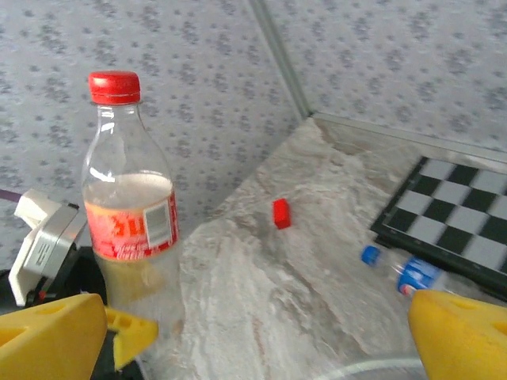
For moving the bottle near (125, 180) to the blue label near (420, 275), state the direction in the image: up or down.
down
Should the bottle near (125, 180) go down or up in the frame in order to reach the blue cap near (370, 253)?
down
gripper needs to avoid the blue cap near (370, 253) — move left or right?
left
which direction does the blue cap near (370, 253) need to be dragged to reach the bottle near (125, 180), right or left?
left
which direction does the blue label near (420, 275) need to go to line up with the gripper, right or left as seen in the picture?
left
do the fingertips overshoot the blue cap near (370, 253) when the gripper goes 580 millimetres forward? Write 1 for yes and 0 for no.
1
